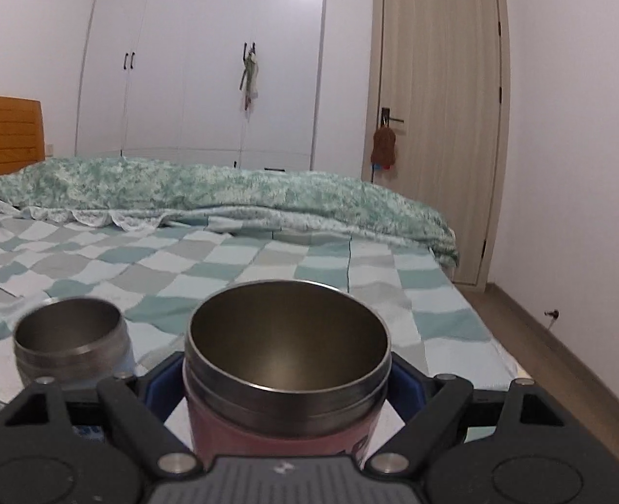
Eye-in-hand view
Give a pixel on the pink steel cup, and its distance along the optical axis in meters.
<284, 407>, 0.09 m
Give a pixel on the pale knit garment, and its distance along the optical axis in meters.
I don't see a pale knit garment.
